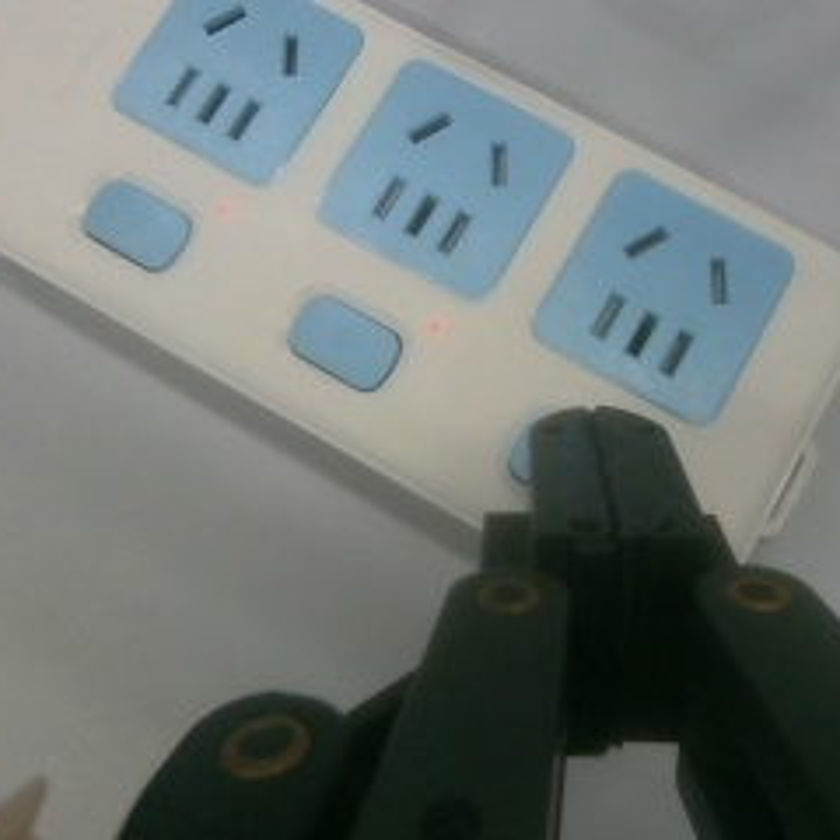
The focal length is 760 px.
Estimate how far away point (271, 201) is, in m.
0.130
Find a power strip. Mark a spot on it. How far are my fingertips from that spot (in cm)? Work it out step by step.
Where the fingertips would meet: at (584, 464), depth ≈ 11.2 cm
Power strip: at (379, 236), depth ≈ 12.9 cm
Ahead = object depth − fingertip depth = 12.9 − 11.2 = 1.7 cm
Right of the fingertips ≈ -3.3 cm
Down from the fingertips ≈ -3.8 cm
Distance = √(ahead² + right² + down²) = √(1.7² + (-3.3)² + (-3.8)²) = 5.3 cm
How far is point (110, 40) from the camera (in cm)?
13.5
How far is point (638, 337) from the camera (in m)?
0.127
